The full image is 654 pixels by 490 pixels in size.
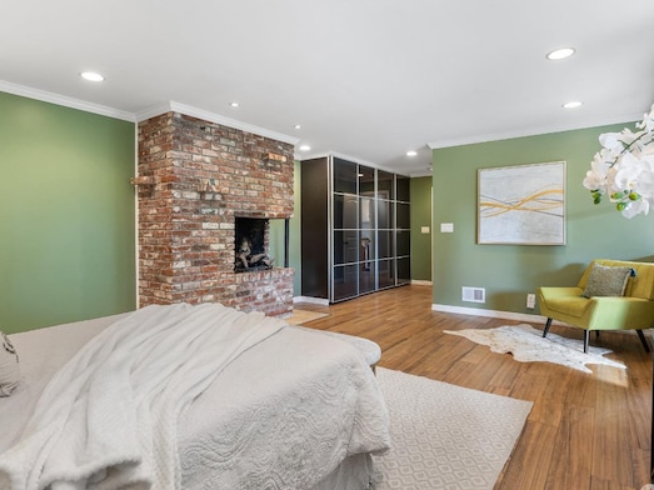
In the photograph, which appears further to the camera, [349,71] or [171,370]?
[349,71]

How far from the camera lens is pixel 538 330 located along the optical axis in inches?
164

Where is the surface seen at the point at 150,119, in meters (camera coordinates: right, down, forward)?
(-1.78, -1.27, 3.78)

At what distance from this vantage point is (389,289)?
7.07 metres

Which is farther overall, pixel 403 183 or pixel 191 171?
pixel 403 183

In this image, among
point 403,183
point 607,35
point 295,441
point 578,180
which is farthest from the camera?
point 403,183

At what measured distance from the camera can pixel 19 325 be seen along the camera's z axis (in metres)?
3.19

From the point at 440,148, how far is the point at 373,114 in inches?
65.0

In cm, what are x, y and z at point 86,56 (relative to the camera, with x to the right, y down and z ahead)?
(-167, -131, 259)

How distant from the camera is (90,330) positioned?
1961 mm

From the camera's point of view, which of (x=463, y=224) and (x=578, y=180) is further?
(x=463, y=224)

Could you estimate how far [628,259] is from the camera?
159 inches

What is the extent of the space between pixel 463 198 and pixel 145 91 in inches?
152

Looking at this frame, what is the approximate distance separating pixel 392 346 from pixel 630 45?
2924mm

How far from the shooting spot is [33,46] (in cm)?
245

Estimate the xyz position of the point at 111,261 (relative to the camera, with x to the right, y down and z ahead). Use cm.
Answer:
(-217, 17, 379)

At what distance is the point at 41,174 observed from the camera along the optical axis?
10.8 feet

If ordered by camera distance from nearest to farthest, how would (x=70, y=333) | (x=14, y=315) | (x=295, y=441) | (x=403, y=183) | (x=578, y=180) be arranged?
(x=295, y=441) < (x=70, y=333) < (x=14, y=315) < (x=578, y=180) < (x=403, y=183)

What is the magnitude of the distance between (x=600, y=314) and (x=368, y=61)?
287 cm

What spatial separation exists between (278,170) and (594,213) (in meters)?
3.66

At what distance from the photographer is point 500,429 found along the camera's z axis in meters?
2.14

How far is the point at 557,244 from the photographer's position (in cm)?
438

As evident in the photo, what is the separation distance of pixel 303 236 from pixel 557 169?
11.5 ft
